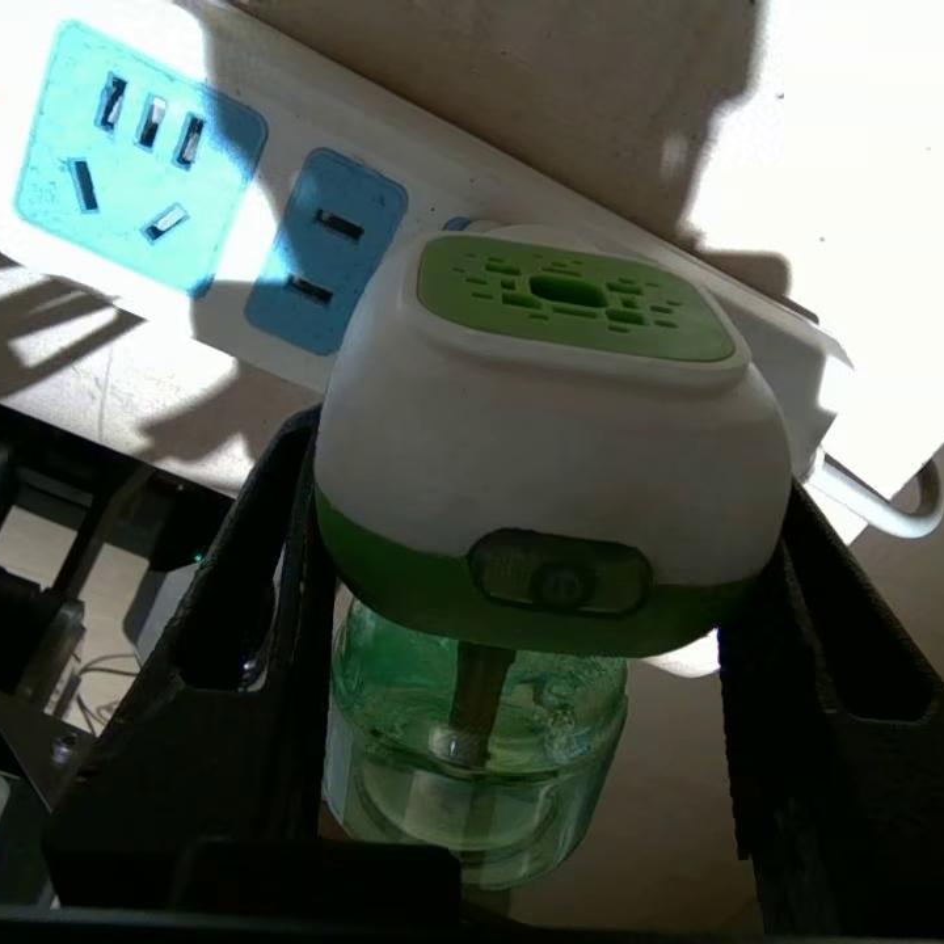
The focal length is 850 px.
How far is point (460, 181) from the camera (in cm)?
14.8
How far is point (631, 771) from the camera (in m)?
1.474
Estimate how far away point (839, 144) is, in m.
0.157
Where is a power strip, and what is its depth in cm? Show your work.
Position in the image: (171, 159)
Endpoints: (309, 386), (428, 114)
Size in pixels = √((428 - 309)² + (386 - 114)²) = 297 px
True size ≈ 5.3 cm
Distance from the camera = focal length · true size / size in pixels = 850 · 5.3 / 297 = 15.2 cm
